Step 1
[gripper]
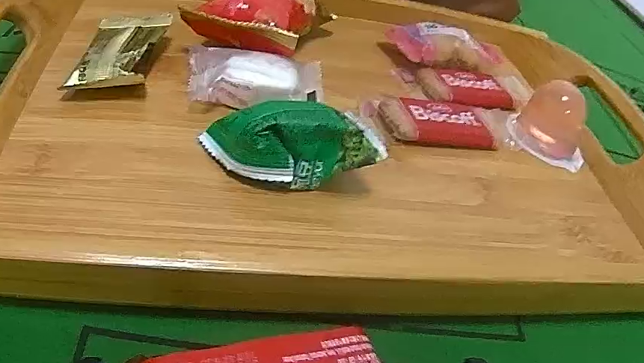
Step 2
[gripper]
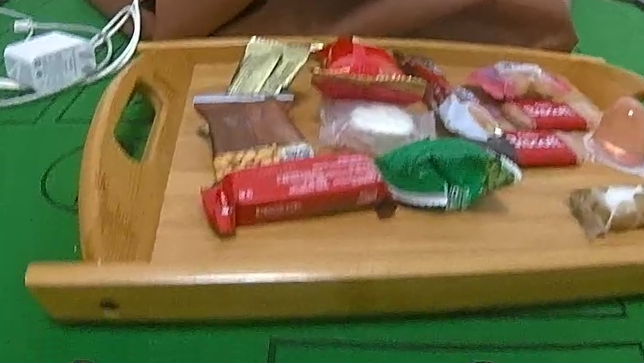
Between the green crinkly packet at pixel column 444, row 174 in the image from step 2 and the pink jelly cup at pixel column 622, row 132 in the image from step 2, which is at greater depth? the pink jelly cup
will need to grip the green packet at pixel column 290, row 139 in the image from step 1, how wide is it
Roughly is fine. 4 cm
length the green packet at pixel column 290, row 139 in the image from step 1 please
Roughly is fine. 7 cm
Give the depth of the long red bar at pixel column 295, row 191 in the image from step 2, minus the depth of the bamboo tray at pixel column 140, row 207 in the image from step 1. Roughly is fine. 4 cm
